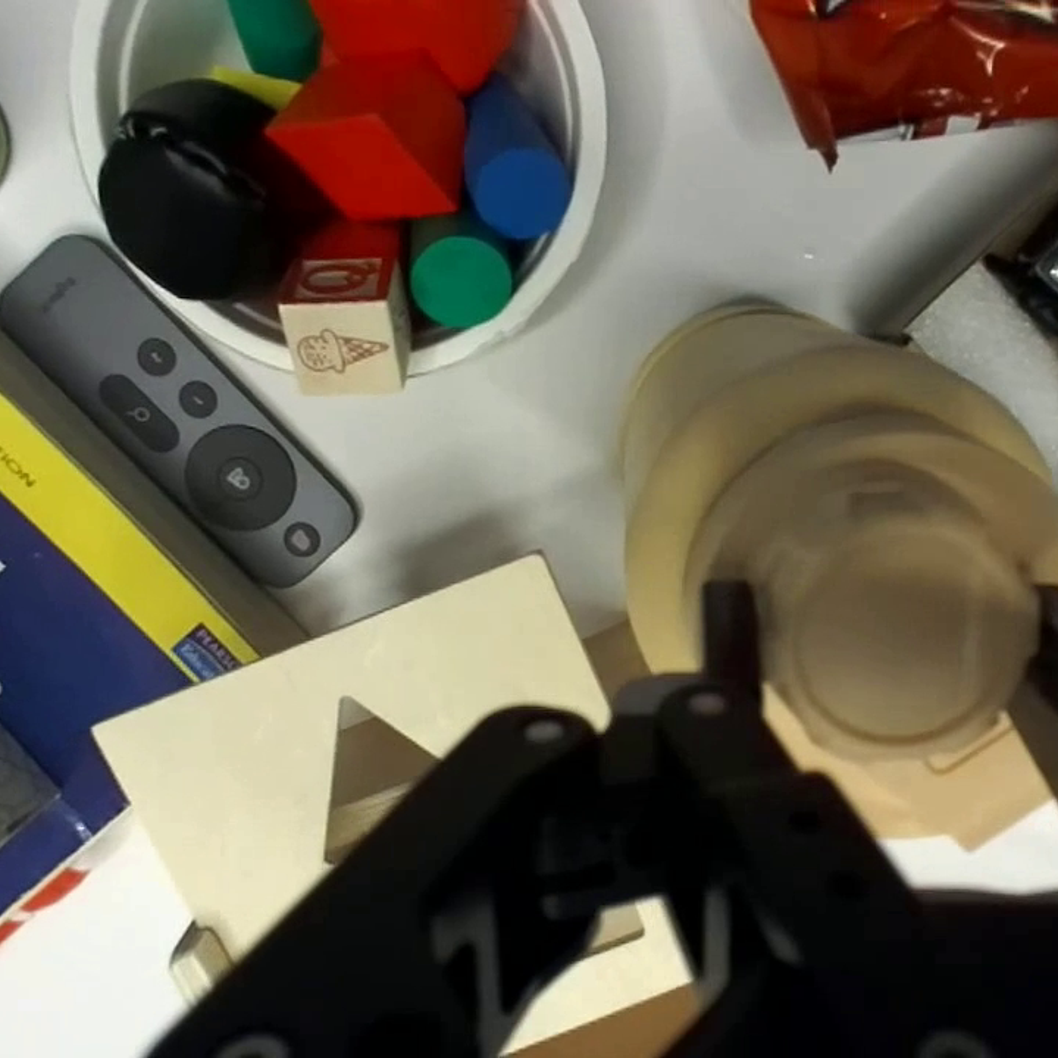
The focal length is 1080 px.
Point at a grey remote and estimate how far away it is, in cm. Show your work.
Position in the image: (78, 310)
Edges: (30, 264), (324, 558)
Apparent size = sqrt((324 - 30)**2 + (558 - 264)**2) = 416 px
Actual size ~ 14.1 cm
Distance = focal length * actual size / apparent size = 1080 * 14.1 / 416 = 36.6 cm
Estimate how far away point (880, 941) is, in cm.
8.0
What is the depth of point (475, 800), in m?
0.106
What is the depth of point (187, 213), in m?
0.300
